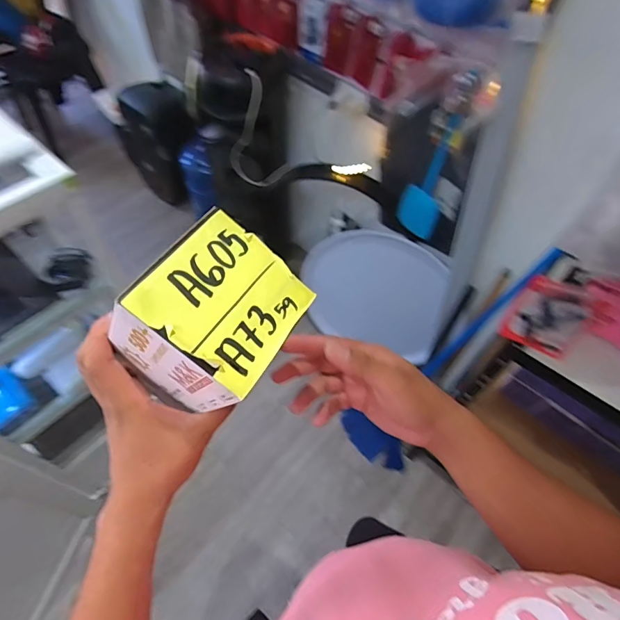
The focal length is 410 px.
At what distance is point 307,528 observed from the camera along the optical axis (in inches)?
51.83

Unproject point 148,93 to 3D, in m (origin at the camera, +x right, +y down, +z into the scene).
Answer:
(-0.640, -0.858, 1.621)

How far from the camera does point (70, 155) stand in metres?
2.086

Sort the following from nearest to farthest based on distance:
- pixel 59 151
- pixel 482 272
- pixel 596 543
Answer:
pixel 596 543 → pixel 482 272 → pixel 59 151

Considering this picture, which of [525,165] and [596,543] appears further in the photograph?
[525,165]

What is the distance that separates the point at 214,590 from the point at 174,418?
117.1 centimetres

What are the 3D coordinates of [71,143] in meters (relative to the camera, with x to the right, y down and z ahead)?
(-1.210, -0.846, 2.078)

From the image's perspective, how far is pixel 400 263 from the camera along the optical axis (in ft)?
4.562

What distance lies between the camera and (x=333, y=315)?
161.4 centimetres

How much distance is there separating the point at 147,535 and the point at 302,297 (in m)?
0.223

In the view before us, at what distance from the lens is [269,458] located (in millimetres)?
1374

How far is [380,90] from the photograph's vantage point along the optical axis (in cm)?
106.8

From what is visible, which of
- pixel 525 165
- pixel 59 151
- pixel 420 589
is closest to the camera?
pixel 420 589

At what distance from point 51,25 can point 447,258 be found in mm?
1973

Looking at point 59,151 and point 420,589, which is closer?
point 420,589

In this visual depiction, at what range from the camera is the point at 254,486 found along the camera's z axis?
1.343 m

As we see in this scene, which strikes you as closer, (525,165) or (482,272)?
(525,165)

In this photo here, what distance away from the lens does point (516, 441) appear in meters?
1.020

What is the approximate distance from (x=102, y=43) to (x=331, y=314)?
1.594m

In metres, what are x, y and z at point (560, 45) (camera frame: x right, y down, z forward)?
(0.411, -0.434, 0.671)

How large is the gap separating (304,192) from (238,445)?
1005 millimetres

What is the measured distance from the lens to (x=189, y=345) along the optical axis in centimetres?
24.3
